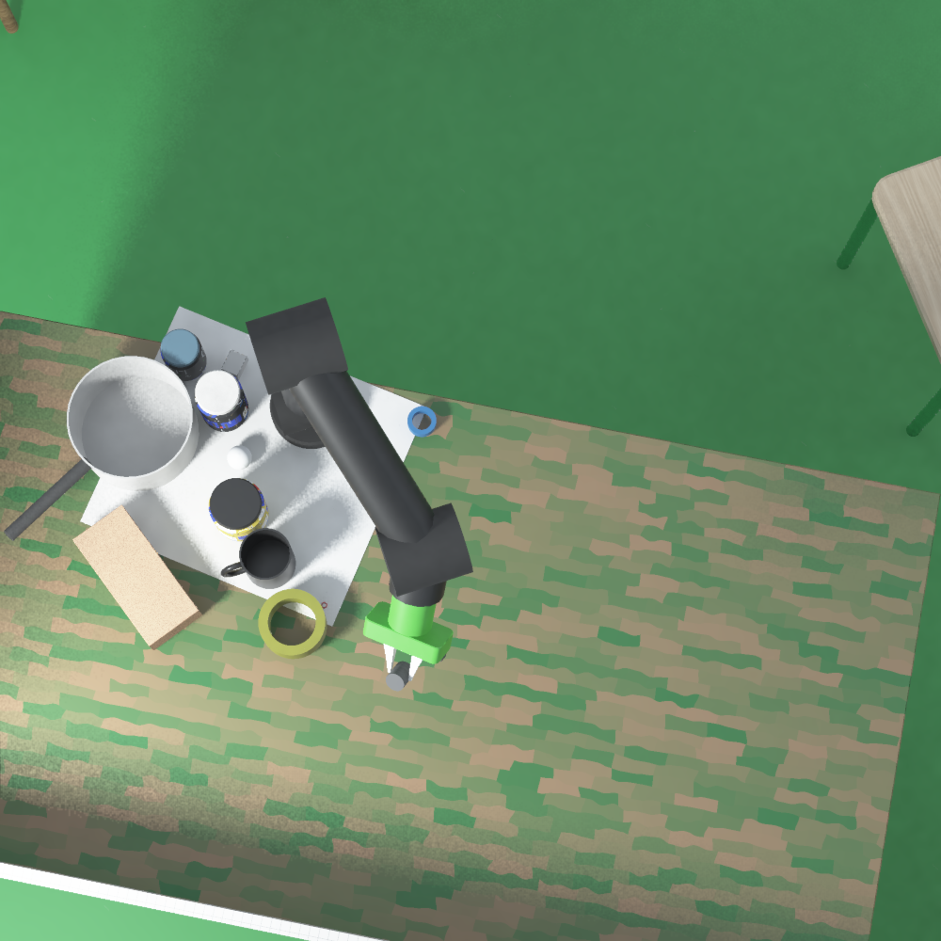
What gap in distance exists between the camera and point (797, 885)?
3590mm

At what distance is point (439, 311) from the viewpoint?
4.734m

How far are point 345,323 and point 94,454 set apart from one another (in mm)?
1105

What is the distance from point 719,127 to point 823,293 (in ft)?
1.373

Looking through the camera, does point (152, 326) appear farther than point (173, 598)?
Yes

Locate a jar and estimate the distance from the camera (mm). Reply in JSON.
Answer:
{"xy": [221, 401], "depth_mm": 3612}

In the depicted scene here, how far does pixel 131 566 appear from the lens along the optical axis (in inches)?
142.85

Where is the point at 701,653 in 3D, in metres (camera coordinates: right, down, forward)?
(0.371, 0.294, 3.663)

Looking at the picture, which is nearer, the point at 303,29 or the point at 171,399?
the point at 171,399

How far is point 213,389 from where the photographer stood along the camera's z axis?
11.864 feet

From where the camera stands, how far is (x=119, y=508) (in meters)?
3.647

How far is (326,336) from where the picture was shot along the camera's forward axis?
9.726 feet

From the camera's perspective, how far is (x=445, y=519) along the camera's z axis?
3.114 meters

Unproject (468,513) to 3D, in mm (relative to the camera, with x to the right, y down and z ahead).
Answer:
(-4, 70, 3708)

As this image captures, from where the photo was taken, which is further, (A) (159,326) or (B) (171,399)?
(A) (159,326)

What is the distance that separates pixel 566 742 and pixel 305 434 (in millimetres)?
650

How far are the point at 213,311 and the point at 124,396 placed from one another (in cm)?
101.5

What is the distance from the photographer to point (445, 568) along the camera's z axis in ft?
10.220
